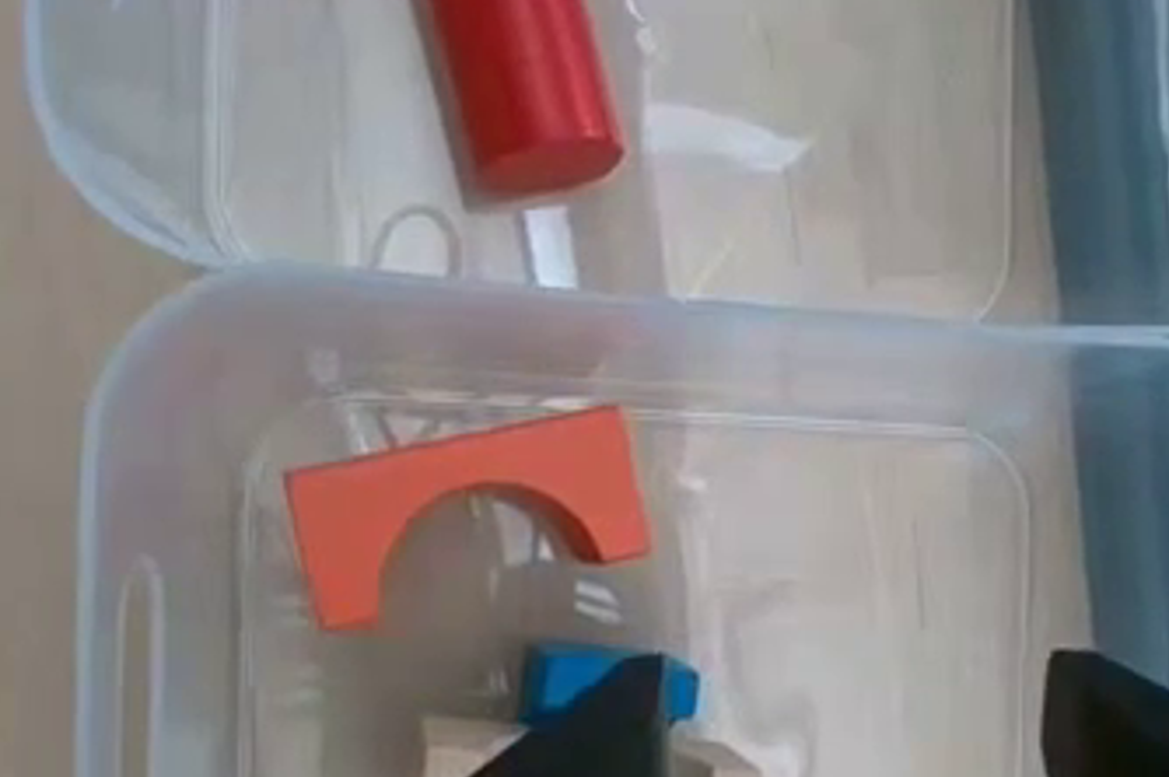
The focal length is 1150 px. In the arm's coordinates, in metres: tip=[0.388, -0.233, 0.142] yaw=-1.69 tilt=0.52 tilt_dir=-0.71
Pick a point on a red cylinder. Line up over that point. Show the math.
Red cylinder: at (509, 50)
Spot straight below the gripper: (587, 662)
Offset right in the image ≈ -0.024 m
Offset up in the image ≈ 0.114 m
Image right, in the arm's axes = (cos(yaw), sin(yaw)) = (cos(-1.69), sin(-1.69)) = (-0.119, -0.993)
Image up, in the arm's axes = (-sin(yaw), cos(yaw)) = (0.993, -0.119)
Move = offset right · image right + offset up · image up = -0.024 · (-0.119, -0.993) + 0.114 · (0.993, -0.119) = (0.116, 0.010) m
Target = tip + move = (0.388, -0.233) + (0.116, 0.010) = (0.504, -0.223) m
Length of the move = √(0.116² + 0.010²) = 0.116 m
Already lined up (within 0.02 m)? 0.116 ≥ 0.02, so no
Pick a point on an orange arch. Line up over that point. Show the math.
Orange arch: at (449, 463)
Spot straight below the gripper: (587, 662)
Offset right in the image ≈ -0.033 m
Offset up in the image ≈ 0.037 m
Image right, in the arm's axes = (cos(yaw), sin(yaw)) = (cos(-1.69), sin(-1.69)) = (-0.119, -0.993)
Image up, in the arm's axes = (-sin(yaw), cos(yaw)) = (0.993, -0.119)
Move = offset right · image right + offset up · image up = -0.033 · (-0.119, -0.993) + 0.037 · (0.993, -0.119) = (0.041, 0.028) m
Target = tip + move = (0.388, -0.233) + (0.041, 0.028) = (0.429, -0.205) m
Length of the move = √(0.041² + 0.028²) = 0.050 m
Already lined up (within 0.02 m)? 0.050 ≥ 0.02, so no
